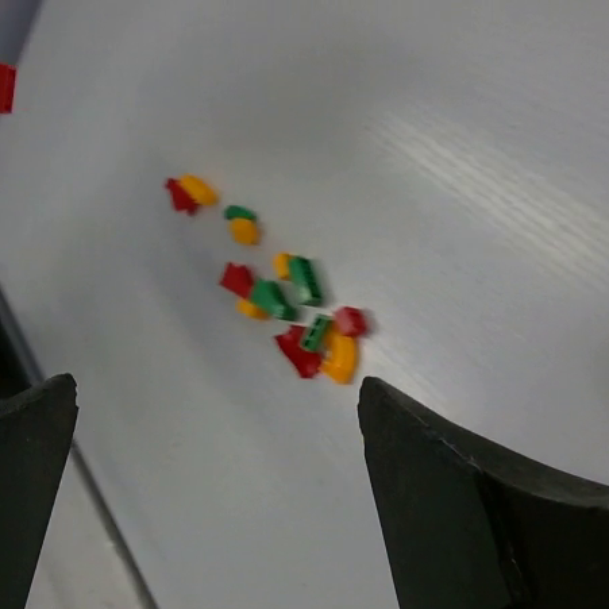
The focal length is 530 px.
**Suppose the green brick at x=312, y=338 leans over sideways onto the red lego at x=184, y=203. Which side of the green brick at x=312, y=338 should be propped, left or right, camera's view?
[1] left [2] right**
[1]

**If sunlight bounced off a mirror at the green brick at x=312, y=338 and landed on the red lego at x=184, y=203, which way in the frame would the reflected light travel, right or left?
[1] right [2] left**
[2]

